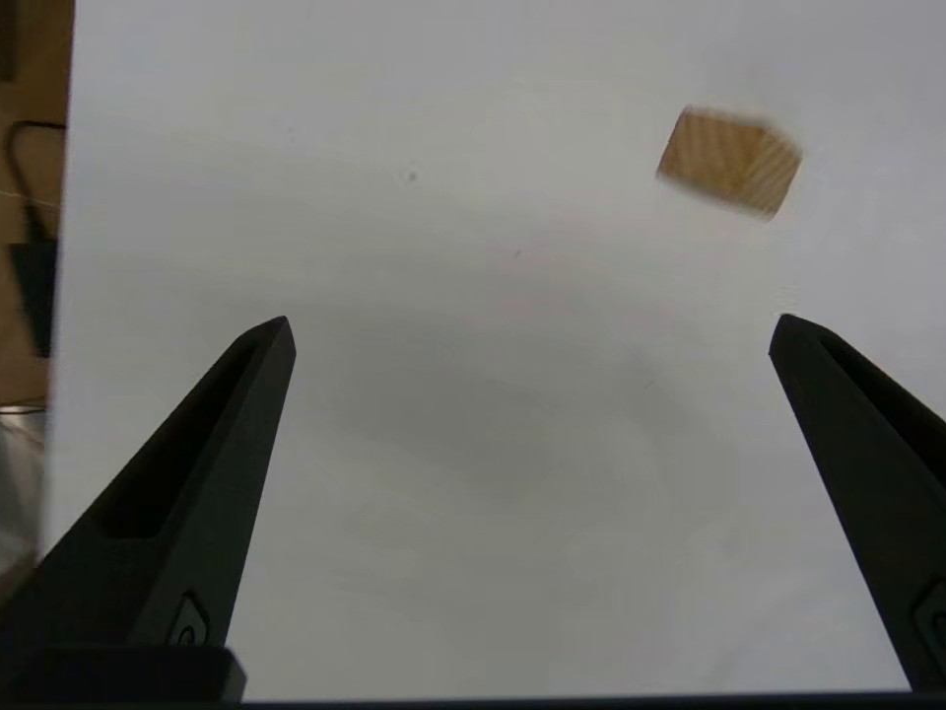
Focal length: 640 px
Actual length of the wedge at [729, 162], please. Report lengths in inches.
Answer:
It's 1.9 in long.
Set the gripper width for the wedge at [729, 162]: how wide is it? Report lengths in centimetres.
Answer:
About 3.1 cm, judging by the image.
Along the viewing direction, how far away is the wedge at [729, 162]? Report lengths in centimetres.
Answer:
Roughly 23.4 cm from the viewpoint.
